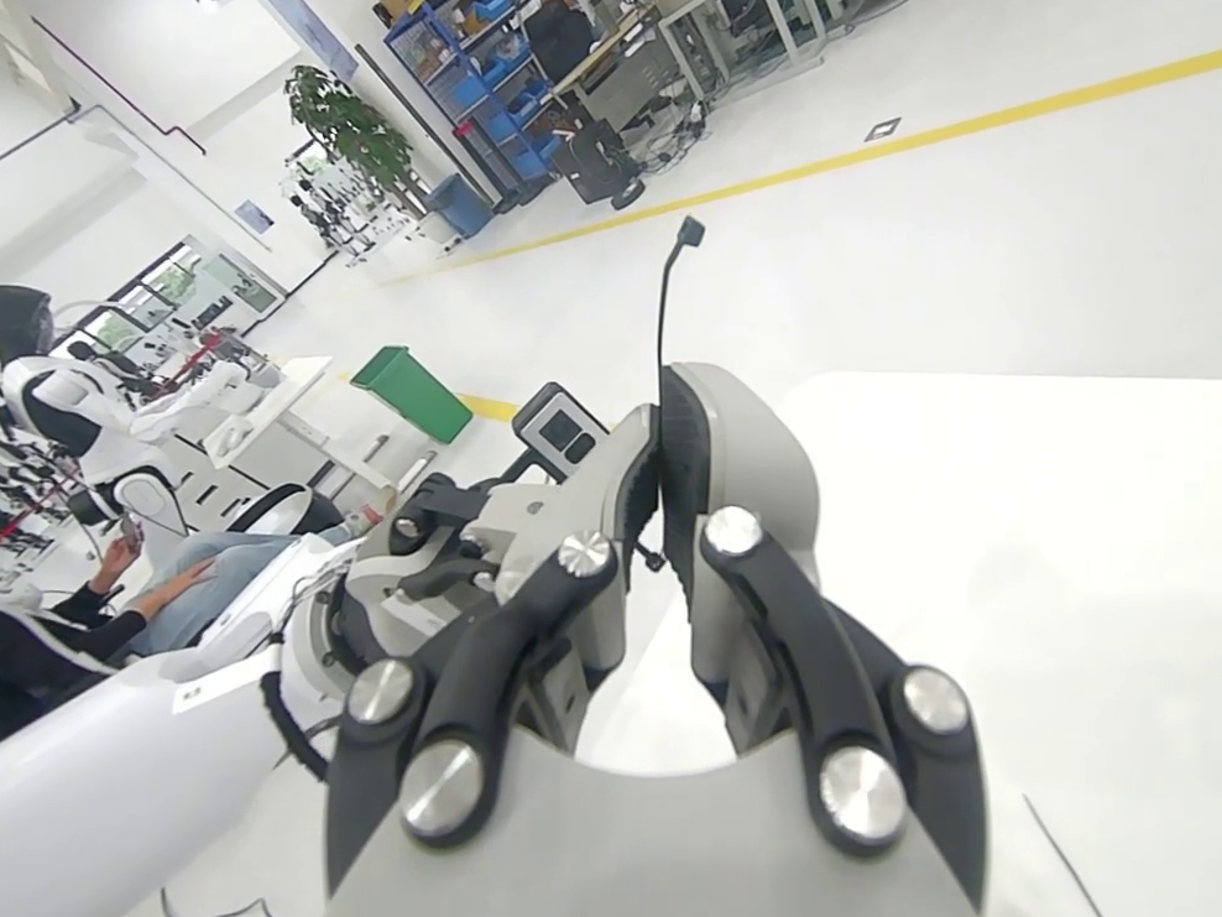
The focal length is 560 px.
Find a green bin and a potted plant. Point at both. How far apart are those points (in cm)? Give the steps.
Green bin: pixel (392, 375), depth ≈ 234.9 cm
Potted plant: pixel (327, 108), depth ≈ 455.0 cm
Gap across the image ≈ 280.2 cm
Depth gap = 455.0 - 234.9 = 220.1 cm
Straight-line distance = √(gap across the image² + depth gap²) = √(280.2² + 220.1²) = 356.3 cm
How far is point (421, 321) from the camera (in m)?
4.18
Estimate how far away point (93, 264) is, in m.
5.25
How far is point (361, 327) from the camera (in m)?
4.81
